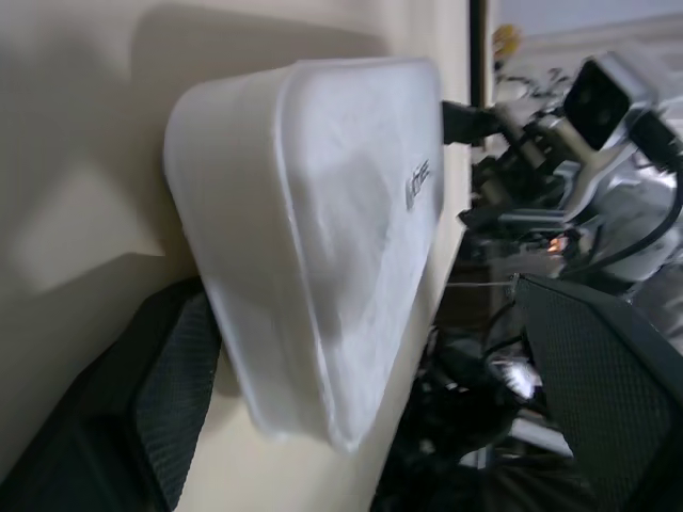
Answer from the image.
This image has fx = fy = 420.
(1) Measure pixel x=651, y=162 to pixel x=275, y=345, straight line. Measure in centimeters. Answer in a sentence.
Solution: A straight line from pixel x=651, y=162 to pixel x=275, y=345 would be 23 centimeters long.
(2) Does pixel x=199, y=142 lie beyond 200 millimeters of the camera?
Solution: Nope
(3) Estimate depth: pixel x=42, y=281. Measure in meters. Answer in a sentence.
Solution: Looking through the camera, pixel x=42, y=281 is about 0.06 meters away.
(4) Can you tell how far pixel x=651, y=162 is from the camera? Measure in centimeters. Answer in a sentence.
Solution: In camera coordinates, pixel x=651, y=162 has a depth of 21 centimeters.
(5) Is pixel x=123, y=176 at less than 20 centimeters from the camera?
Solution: Yep
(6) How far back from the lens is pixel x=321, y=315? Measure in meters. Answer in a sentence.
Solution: Along the camera's viewing axis, pixel x=321, y=315 is 0.08 meters out.
